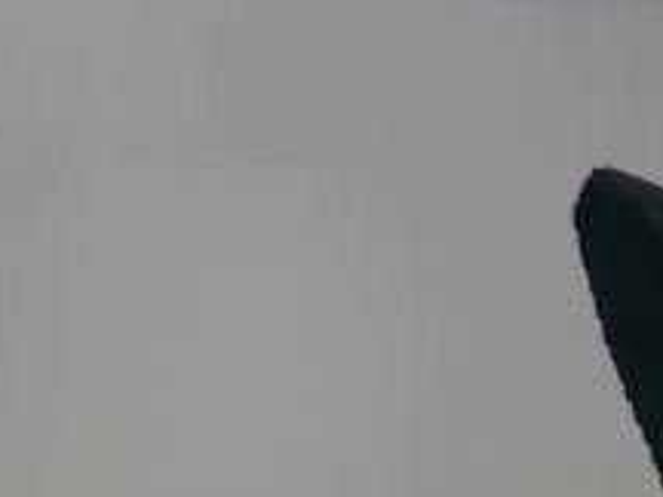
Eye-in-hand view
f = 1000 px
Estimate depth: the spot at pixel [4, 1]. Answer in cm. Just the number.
39
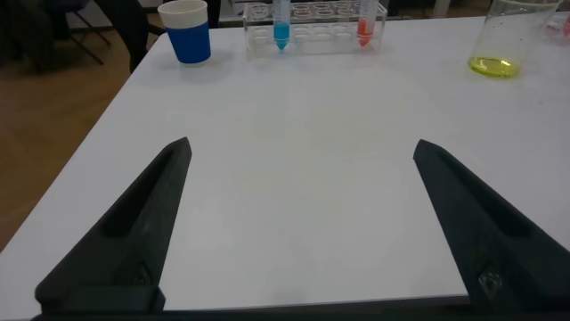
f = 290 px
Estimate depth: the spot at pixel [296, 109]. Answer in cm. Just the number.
40
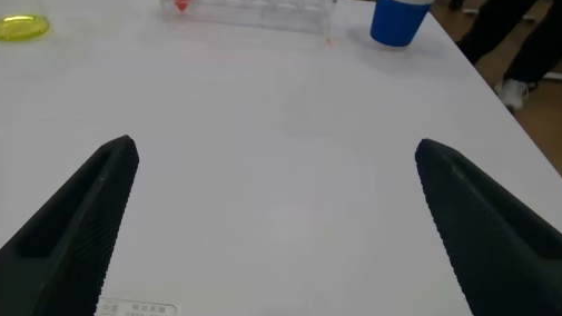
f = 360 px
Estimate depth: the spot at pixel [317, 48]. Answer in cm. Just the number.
50
